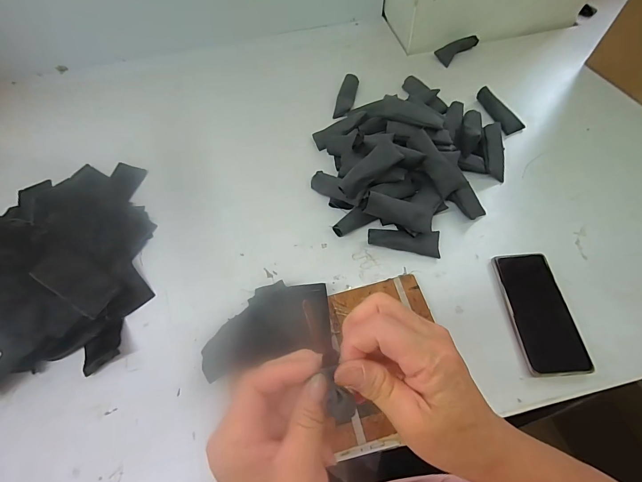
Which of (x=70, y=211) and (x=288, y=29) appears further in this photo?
(x=288, y=29)

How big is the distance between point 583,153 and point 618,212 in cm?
12.4

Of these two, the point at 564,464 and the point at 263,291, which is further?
the point at 263,291

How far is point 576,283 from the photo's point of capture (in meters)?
0.462

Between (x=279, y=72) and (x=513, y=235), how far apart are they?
56.5cm

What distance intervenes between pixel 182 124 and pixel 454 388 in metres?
0.679

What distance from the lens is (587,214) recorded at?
1.677 feet

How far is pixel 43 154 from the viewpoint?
0.632 m

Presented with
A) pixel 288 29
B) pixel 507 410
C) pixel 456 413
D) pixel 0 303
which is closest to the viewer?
pixel 456 413

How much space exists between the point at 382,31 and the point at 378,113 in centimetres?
37.0

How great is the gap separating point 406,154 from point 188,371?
423mm

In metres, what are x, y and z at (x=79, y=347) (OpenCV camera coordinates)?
(-0.326, 0.144, 0.447)

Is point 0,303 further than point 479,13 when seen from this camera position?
No

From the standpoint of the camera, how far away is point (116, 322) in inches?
17.72

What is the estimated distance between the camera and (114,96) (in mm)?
700

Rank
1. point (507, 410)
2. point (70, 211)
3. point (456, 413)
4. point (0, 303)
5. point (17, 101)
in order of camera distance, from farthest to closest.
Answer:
1. point (17, 101)
2. point (70, 211)
3. point (0, 303)
4. point (507, 410)
5. point (456, 413)

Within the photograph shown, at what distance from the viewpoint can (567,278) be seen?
461mm

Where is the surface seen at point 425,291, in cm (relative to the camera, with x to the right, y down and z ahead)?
(14.7, 7.0, 46.5)

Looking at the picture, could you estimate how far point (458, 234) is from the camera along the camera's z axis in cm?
50.9

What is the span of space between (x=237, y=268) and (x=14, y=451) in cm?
33.3

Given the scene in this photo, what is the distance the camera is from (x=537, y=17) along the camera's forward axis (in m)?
0.742

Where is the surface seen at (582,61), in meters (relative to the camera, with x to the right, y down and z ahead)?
(0.546, -0.375, 0.692)

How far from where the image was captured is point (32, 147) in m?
0.638
